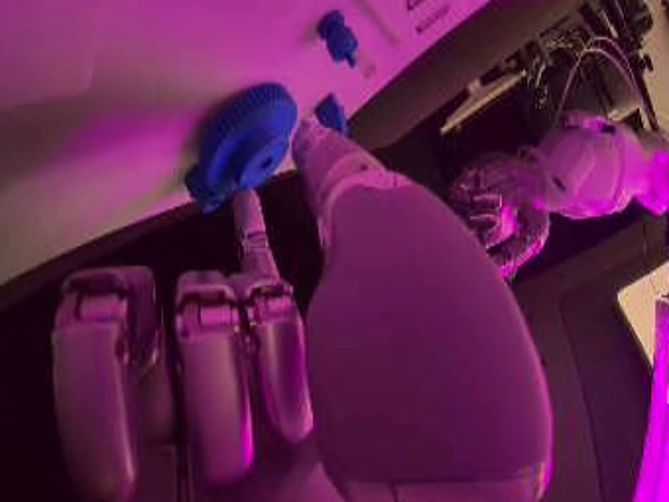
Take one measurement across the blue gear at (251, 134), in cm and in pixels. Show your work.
Real span ≈ 7.6 cm
Edges: (191, 195), (290, 96)
Span in pixels = √((290 − 191)² + (195 − 96)²) = 140 px
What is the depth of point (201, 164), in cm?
13.4
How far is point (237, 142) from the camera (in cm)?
12.9
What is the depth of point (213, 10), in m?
0.068
